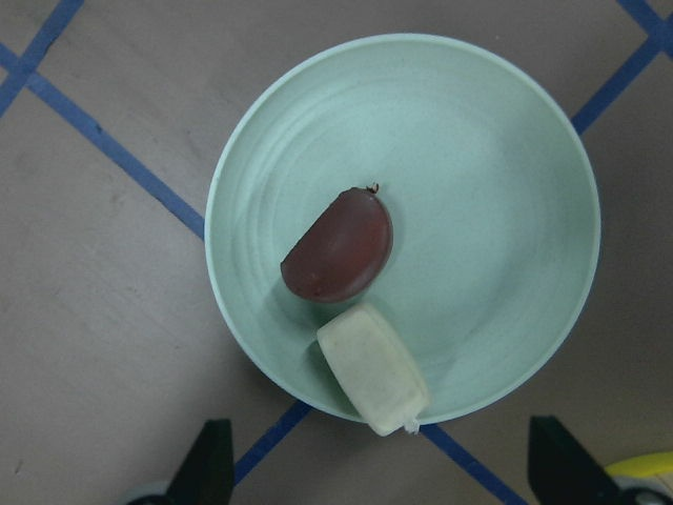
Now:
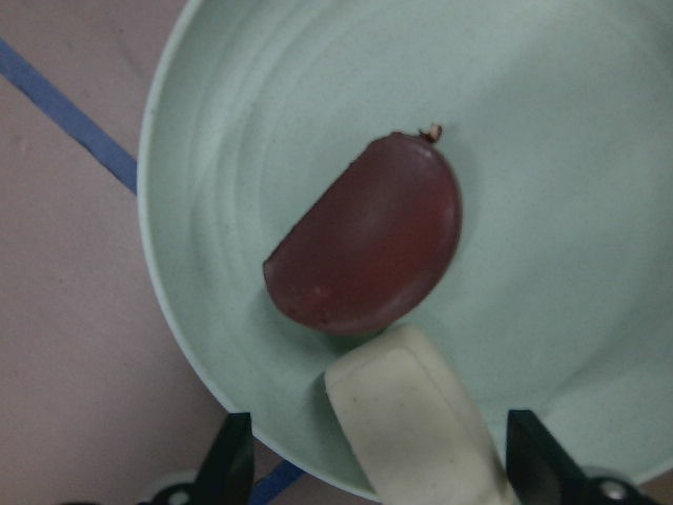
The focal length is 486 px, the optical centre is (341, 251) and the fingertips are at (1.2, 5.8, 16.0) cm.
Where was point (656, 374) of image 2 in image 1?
[515, 328]
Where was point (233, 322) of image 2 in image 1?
[256, 309]
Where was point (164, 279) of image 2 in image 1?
[217, 279]
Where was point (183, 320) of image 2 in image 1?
[228, 305]
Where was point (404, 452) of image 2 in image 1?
[365, 372]
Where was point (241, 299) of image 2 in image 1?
[260, 294]
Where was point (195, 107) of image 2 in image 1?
[238, 176]
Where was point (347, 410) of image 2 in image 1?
[331, 350]
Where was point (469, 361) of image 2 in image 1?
[405, 328]
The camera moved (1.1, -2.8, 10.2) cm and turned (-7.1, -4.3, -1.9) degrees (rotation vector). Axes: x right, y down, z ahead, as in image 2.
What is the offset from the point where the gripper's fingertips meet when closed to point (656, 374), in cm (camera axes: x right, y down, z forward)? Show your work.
Match in image 1: (515, 328)
Lens distortion: small
Corrected for the turn = (515, 328) rotated by (7.1, 4.3, 1.9) degrees = (553, 275)
Shift in x = 553 - 656 = -103 px
Pixels from centre = 553 - 341 = 212 px
Depth = (focal length · move right - pixels from centre · move ahead) / shift = (486 · 1.1 - 212 · 10.2) / (-103) = (534.6 - 2162.4) / (-103) = -1627.8 / (-103) = 15.8 cm
Right of the camera = (x - centre x) · depth / focal length = (656 - 341) · 15.8 / 486 = 10.2 cm
Down from the camera = (y - centre y) · depth / focal length = (374 - 251) · 15.8 / 486 = 4.0 cm
From the fingertips = (right, down, depth) - fingertips = (10.2, 4.0, 15.8) - (1.2, 5.8, 16.0) = (9.0, -1.8, -0.2) cm
Between the fingers? no
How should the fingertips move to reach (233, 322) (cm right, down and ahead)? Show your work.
Match in image 1: (256, 309)
Lens distortion: small
Corrected for the turn = (256, 309) rotated by (7.1, 4.3, 1.9) degrees = (293, 246)
Shift in y = 246 - 322 = -76 px
Pixels from centre = 246 - 251 = -5 px
Depth = (focal length · move down - pixels from centre · move ahead) / shift = (486 · (-2.8) - (-5) · 10.2) / (-76) = (-1360.8 - (-51)) / (-76) = -1309.8 / (-76) = 17.2 cm
Right of the camera = (x - centre x) · depth / focal length = (233 - 341) · 17.2 / 486 = -3.8 cm
Down from the camera = (y - centre y) · depth / focal length = (322 - 251) · 17.2 / 486 = 2.5 cm
From the fingertips = (right, down, depth) - fingertips = (-3.8, 2.5, 17.2) - (1.2, 5.8, 16.0) = (-5.0, -3.3, 1.2) cm
Between the fingers? no
